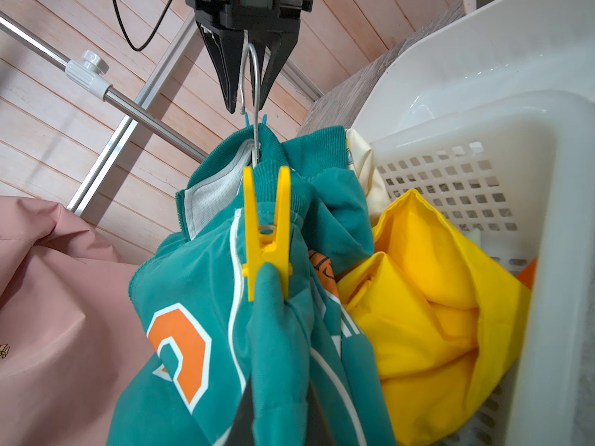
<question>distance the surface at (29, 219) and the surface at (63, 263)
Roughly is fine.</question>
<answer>Approximately 3 in.</answer>
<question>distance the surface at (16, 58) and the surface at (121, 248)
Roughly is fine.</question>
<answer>Approximately 17 in.</answer>
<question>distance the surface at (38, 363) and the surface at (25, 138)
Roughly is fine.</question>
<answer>Approximately 20 in.</answer>
